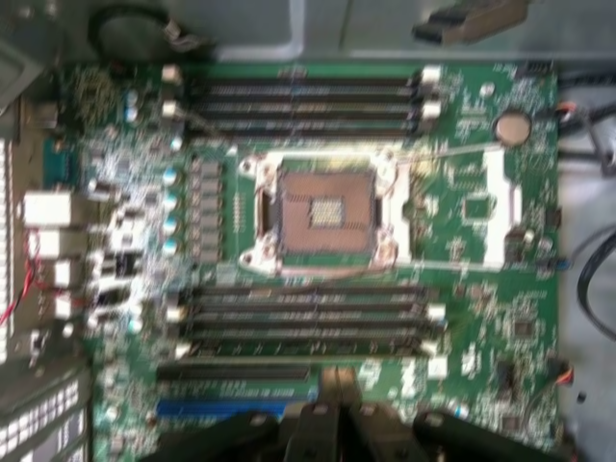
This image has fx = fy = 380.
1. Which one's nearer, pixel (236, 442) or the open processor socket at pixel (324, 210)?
Pixel (236, 442)
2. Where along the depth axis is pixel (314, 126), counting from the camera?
0.229 m
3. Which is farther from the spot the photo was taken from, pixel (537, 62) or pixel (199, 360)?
Pixel (537, 62)
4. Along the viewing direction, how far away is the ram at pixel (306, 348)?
0.224 m
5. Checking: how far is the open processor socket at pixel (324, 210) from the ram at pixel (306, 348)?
0.083 m
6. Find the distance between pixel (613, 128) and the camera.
0.246 m
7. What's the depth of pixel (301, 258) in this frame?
0.230 m
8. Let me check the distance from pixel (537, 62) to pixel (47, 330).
0.333 m
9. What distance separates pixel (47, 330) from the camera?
0.216 m
